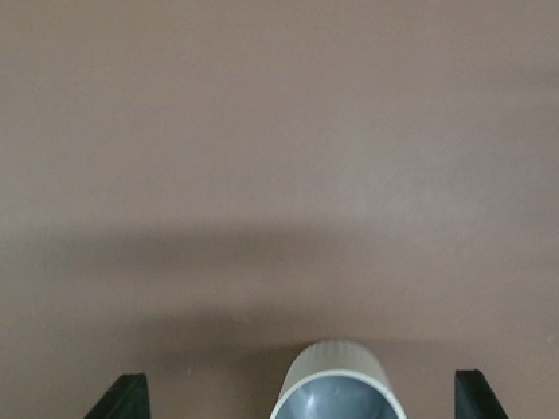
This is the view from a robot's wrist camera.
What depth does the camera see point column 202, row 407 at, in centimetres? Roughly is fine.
39
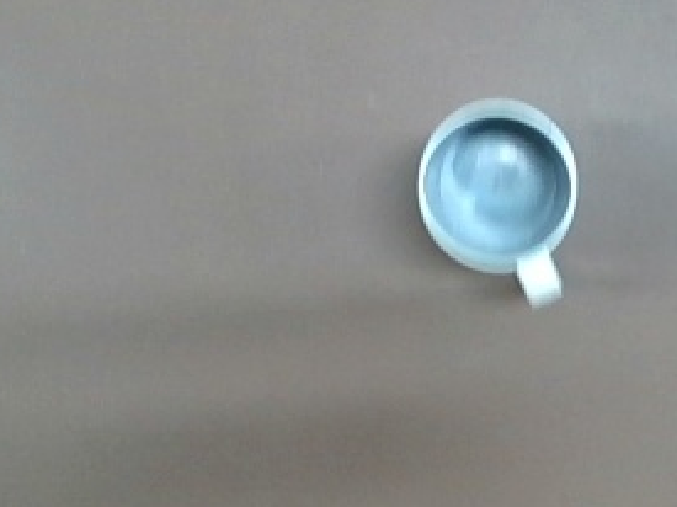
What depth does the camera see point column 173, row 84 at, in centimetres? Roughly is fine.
60
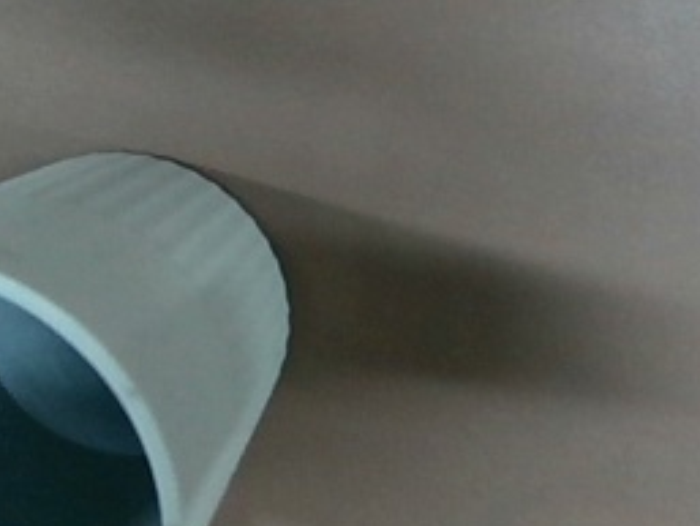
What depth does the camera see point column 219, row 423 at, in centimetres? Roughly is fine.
20
